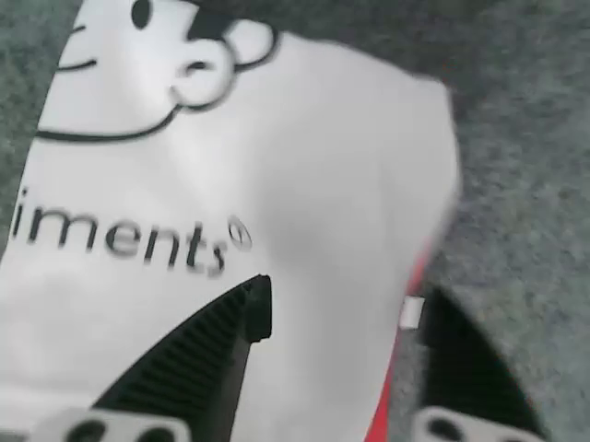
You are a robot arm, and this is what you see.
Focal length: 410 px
the spot at column 12, row 43 depth - 16.4 cm
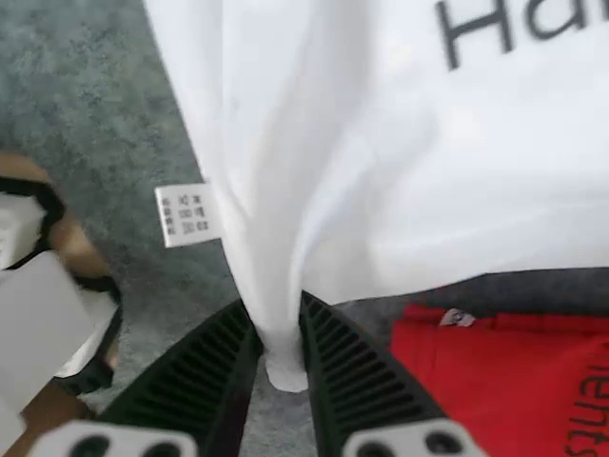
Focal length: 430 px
the white shirt at pixel column 380, row 163 depth - 14.2 cm
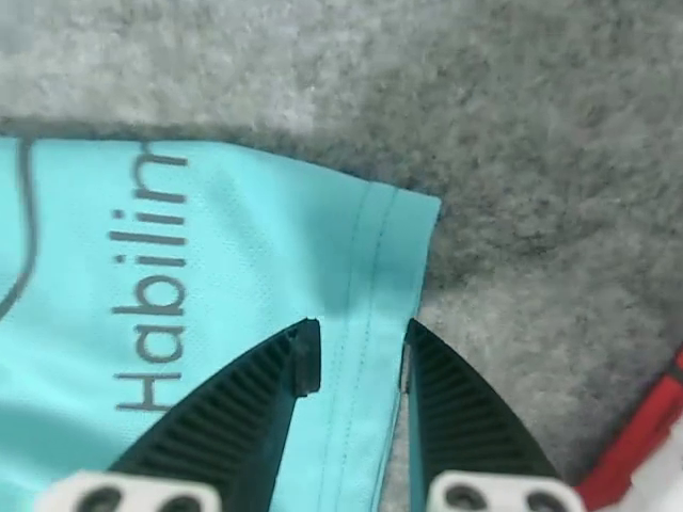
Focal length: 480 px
the teal shirt at pixel column 235, row 267 depth - 12.7 cm
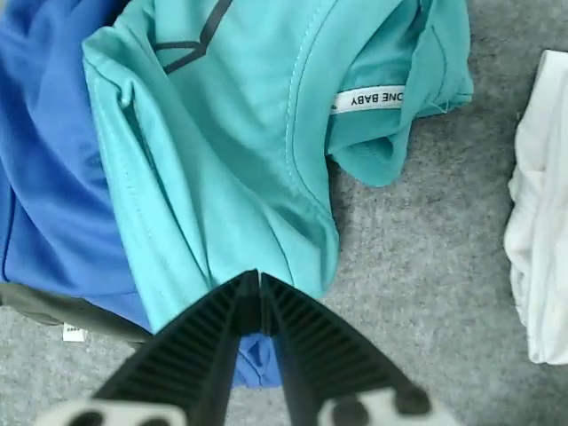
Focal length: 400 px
the blue shirt at pixel column 44, row 177 depth - 16.1 cm
